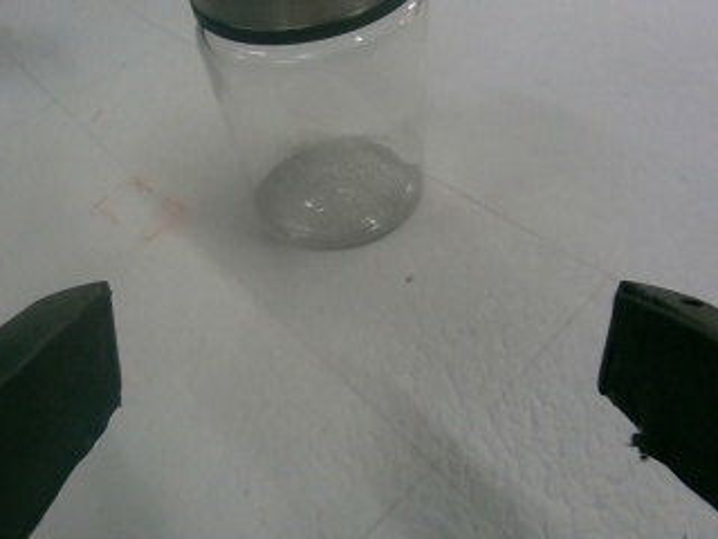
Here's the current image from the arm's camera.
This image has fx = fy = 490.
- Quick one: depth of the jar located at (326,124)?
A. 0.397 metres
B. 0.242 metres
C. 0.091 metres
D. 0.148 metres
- D
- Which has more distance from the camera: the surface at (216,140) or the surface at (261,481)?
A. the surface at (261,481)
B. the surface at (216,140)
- B
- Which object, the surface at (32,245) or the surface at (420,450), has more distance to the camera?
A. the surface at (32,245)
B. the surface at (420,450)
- A
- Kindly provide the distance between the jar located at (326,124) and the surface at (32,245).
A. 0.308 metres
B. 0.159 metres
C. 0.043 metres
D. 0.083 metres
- B
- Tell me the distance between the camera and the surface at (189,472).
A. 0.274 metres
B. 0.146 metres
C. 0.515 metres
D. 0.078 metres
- B
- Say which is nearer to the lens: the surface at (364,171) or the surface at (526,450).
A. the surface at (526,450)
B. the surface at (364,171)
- A
